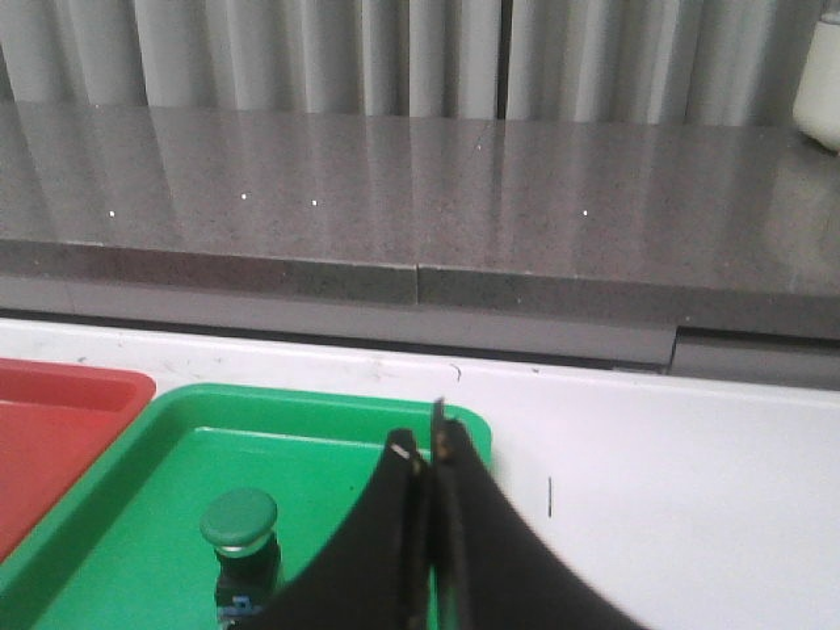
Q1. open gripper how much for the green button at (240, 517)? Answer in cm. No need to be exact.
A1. Approximately 4 centimeters.

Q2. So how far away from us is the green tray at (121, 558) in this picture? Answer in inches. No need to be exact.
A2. Approximately 16 inches.

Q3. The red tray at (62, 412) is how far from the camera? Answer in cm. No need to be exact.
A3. Approximately 53 centimeters.

